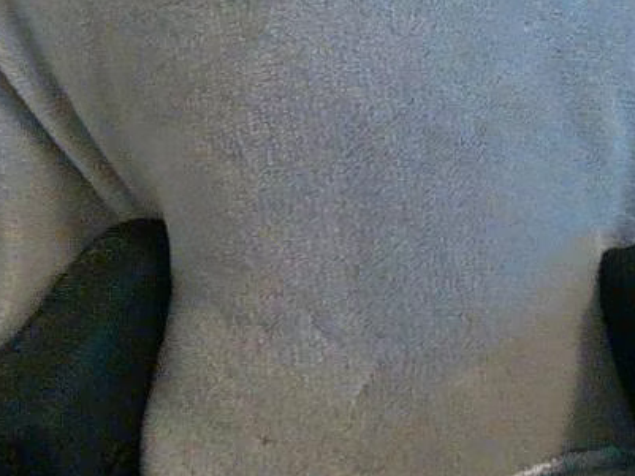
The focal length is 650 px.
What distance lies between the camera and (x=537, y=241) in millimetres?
85

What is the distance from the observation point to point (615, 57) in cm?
9.5

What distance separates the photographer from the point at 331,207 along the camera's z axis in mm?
76

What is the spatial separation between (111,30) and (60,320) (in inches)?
1.40

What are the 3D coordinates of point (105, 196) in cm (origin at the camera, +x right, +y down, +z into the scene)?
(-3.0, -0.6, 9.3)

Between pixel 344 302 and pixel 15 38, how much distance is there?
5.7 cm

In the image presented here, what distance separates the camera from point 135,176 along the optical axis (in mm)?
85

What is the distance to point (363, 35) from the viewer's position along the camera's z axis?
7.4cm

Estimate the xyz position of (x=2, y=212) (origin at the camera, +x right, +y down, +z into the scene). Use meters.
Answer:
(-0.045, -0.004, 0.093)

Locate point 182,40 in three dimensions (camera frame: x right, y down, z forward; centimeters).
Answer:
(-1.6, -2.3, 7.5)

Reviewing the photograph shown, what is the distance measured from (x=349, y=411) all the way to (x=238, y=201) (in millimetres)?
28

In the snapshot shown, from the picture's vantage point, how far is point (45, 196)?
93 mm

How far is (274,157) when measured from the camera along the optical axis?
0.245ft

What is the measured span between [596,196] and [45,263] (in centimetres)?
8.1

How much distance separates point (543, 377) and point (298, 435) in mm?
34

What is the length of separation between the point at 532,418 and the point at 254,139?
5.1 cm

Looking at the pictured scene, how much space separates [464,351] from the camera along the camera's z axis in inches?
3.20

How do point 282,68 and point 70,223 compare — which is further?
point 70,223

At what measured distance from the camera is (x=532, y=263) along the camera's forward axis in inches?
3.34
